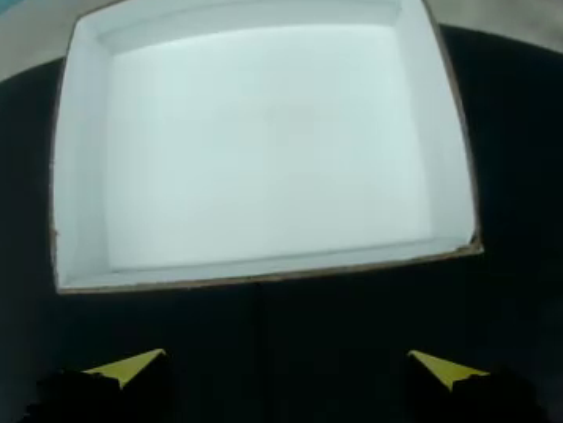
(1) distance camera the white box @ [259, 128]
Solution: 35.9 cm.
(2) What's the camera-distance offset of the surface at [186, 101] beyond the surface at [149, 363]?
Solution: 27.8 cm.
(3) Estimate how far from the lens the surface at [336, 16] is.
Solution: 35.6 cm.
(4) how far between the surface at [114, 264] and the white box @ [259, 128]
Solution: 22.6 cm.
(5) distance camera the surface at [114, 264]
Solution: 34.7 cm.
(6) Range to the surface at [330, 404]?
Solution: 33.1 cm.
